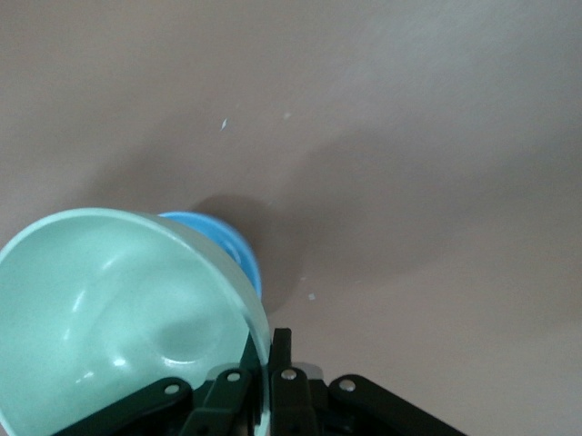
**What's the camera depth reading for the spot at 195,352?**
19.6 centimeters

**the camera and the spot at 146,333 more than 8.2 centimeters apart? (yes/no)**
Yes

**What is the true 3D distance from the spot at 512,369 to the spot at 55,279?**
38.2 centimeters

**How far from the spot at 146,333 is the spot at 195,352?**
2.9 centimeters

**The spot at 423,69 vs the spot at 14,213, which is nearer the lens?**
The spot at 423,69

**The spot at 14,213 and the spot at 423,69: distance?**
41.9 centimeters

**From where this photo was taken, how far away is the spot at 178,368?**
19.6 centimeters

